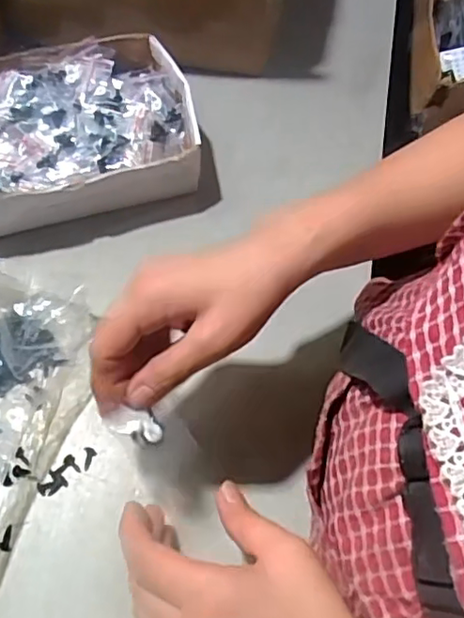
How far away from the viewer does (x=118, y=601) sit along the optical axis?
1.330 feet

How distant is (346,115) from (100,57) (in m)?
0.266

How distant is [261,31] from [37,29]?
27.8 cm

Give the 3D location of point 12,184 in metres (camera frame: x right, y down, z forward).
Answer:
(-0.202, -0.115, 0.523)

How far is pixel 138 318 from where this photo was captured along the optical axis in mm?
328

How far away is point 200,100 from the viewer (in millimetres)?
611

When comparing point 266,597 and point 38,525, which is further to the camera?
point 38,525

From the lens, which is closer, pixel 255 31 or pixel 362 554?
pixel 362 554

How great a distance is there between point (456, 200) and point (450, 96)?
0.488m

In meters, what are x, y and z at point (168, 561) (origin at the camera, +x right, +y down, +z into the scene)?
(-0.035, 0.132, 0.333)

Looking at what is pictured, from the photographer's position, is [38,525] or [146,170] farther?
[146,170]

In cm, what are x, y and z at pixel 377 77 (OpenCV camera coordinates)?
(16.7, -26.9, 66.5)

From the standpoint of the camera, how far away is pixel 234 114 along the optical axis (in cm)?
60.8

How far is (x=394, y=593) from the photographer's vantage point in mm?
315

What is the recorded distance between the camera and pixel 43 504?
16.88 inches

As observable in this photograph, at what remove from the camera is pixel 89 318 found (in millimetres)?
491

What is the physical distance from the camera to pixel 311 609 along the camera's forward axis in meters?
0.314

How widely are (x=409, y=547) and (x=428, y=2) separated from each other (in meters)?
0.896

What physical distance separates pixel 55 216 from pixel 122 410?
0.775 feet

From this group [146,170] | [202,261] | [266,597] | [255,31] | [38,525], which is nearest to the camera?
[266,597]

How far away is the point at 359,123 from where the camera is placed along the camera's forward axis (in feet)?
2.033

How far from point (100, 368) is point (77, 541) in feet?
0.478

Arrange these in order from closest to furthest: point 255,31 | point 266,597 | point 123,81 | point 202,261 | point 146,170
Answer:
point 266,597 → point 202,261 → point 146,170 → point 123,81 → point 255,31
